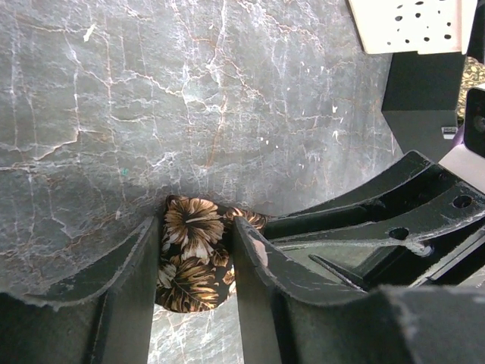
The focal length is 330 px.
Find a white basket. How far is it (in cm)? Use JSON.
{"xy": [402, 26], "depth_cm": 28.8}
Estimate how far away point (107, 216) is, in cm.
13.7
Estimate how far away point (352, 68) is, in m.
0.32
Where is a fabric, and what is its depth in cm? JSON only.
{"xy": [195, 284], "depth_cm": 13.7}
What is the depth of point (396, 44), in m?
0.31
